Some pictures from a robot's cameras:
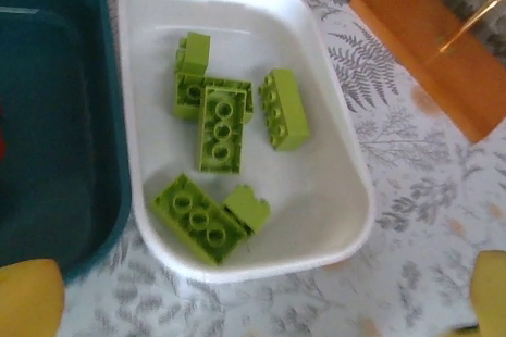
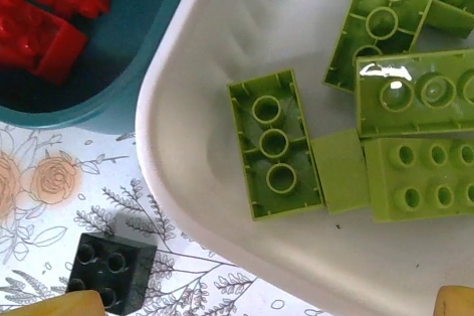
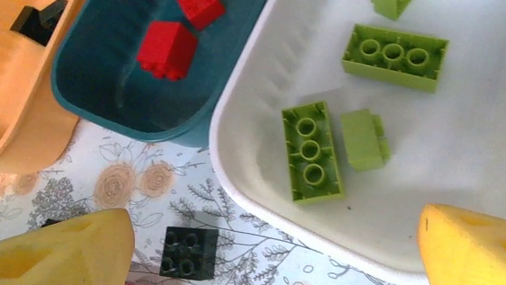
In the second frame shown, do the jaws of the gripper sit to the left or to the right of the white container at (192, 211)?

right

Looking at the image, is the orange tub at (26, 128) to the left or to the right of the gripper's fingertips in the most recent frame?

left

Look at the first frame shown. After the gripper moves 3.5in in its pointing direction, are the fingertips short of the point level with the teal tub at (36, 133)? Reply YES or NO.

YES

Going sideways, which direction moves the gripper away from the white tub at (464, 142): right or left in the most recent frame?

left

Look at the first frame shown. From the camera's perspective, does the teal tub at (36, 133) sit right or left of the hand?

left

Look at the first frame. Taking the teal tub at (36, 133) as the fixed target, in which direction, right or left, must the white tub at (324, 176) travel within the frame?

left

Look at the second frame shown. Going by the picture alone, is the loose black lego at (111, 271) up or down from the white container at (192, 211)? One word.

down

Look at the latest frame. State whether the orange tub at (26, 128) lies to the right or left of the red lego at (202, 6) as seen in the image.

left

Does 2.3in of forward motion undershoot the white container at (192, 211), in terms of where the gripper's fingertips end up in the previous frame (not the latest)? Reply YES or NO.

NO

